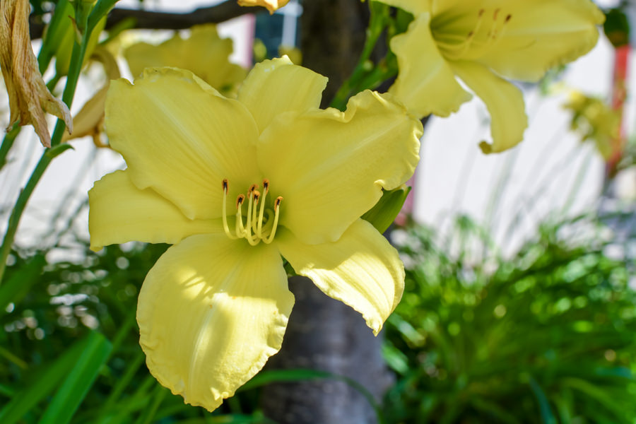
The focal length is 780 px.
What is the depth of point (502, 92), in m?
0.374
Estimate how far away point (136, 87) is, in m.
0.288
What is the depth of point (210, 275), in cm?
30.1
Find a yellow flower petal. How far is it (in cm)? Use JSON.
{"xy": [212, 315], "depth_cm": 28.5}
